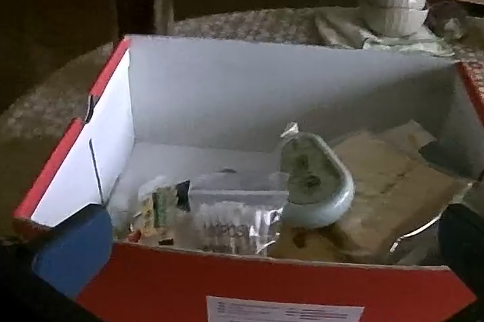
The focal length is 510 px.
Operator: For someone standing in front of the camera and facing it, is the cloth @ column 341, row 30 to their right or left?
A: left
B: right
Robot: A: left
Operator: Is there more horizontal room between the cloth @ column 341, row 30 and the left edge of the photo than between it and the right edge?
A: yes
B: no
Robot: A: yes
